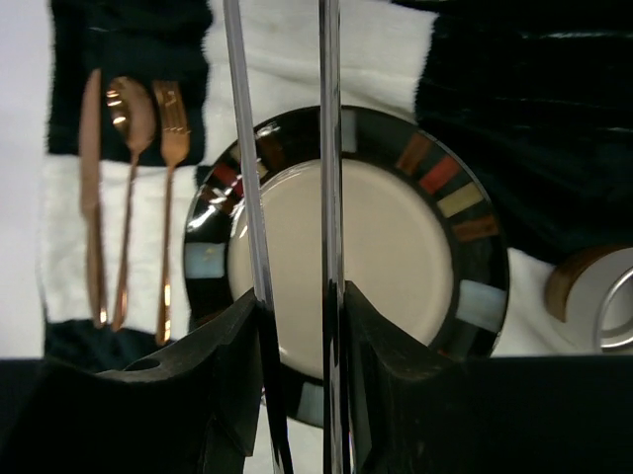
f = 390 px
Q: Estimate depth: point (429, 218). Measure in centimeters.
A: 24.7 centimeters.
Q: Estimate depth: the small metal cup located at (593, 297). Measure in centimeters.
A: 17.7 centimeters.
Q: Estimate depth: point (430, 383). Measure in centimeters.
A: 4.0 centimeters.
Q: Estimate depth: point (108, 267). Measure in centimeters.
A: 33.2 centimeters.
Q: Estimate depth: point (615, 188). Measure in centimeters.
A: 22.2 centimeters.
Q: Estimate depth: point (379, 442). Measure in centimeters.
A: 6.2 centimeters.
